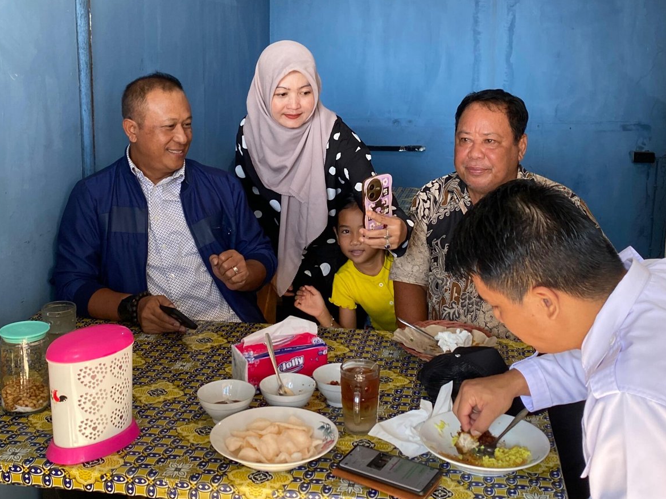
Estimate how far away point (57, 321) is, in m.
1.947
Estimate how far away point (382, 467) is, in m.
1.376
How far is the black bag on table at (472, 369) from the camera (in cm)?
167.9
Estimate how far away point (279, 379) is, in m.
1.695
